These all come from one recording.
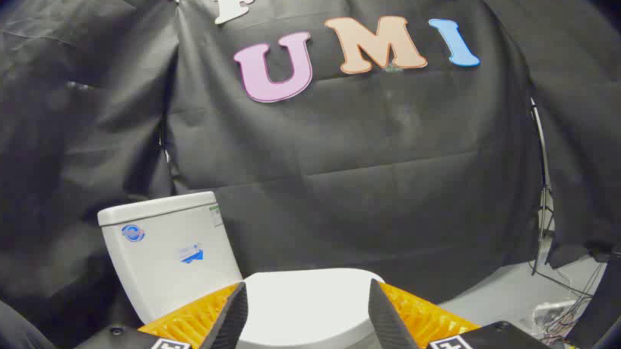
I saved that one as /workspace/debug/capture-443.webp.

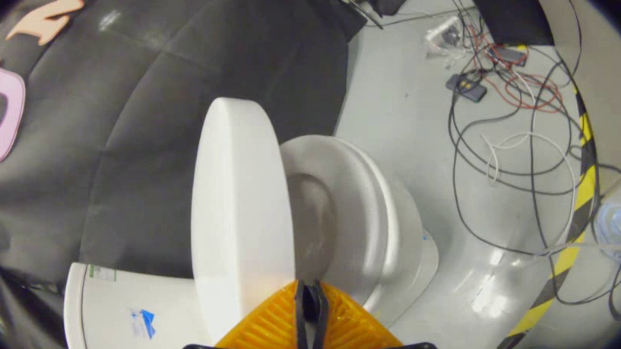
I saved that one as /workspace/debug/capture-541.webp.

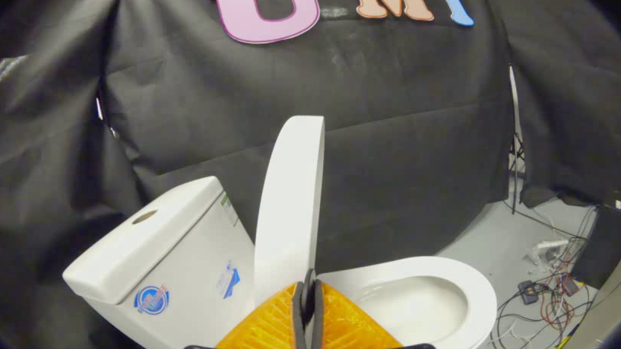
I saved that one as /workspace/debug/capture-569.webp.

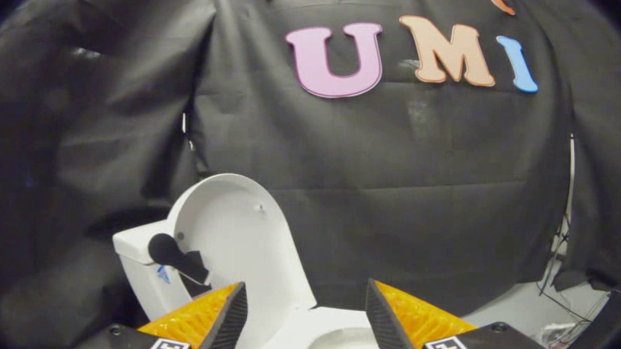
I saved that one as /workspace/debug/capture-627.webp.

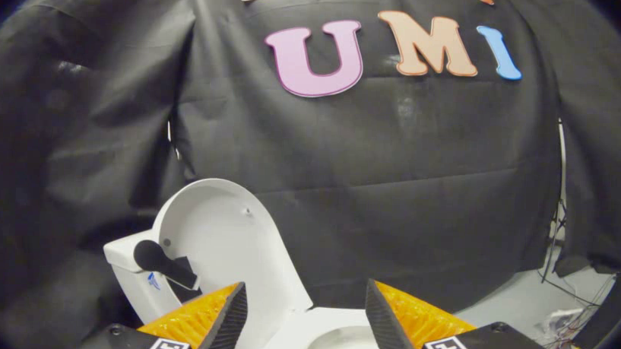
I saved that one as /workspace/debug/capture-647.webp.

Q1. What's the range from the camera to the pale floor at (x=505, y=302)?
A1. 696 millimetres

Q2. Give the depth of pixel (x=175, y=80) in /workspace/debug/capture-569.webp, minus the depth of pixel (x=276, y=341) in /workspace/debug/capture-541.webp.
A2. 491 millimetres

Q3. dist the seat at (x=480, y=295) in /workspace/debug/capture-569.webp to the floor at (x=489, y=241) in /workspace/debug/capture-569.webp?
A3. 817 millimetres

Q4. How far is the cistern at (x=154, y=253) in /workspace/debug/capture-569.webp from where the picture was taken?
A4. 227 millimetres

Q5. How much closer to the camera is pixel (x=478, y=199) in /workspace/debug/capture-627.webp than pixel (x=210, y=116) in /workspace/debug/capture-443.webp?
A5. 229 millimetres

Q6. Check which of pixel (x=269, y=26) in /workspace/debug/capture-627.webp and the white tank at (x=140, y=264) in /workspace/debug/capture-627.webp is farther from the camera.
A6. Pixel (x=269, y=26) in /workspace/debug/capture-627.webp

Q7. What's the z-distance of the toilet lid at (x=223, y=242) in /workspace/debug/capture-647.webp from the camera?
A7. 433 millimetres

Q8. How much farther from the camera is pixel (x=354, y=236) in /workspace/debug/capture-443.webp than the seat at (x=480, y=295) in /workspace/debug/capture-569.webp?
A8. 507 millimetres

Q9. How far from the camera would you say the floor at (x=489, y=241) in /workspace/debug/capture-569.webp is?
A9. 897 millimetres

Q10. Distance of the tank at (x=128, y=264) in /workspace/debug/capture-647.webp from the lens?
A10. 258 millimetres

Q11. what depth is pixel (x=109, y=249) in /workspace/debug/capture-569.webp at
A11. 208 millimetres

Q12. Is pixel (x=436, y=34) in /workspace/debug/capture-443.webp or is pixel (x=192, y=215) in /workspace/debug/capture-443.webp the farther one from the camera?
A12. Pixel (x=436, y=34) in /workspace/debug/capture-443.webp

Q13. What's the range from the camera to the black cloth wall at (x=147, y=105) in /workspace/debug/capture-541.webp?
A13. 506 millimetres

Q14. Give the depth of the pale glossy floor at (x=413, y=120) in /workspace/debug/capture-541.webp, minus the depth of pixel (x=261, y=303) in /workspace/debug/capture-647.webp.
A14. 198 millimetres

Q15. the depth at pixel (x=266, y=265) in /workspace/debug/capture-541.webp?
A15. 125 millimetres

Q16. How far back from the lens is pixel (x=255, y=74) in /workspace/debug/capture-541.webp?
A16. 664 millimetres

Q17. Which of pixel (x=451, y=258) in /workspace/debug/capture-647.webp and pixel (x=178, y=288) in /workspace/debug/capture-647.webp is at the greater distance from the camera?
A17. Pixel (x=451, y=258) in /workspace/debug/capture-647.webp

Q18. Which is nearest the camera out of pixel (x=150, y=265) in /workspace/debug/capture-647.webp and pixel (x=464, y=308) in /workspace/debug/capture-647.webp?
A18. Pixel (x=150, y=265) in /workspace/debug/capture-647.webp

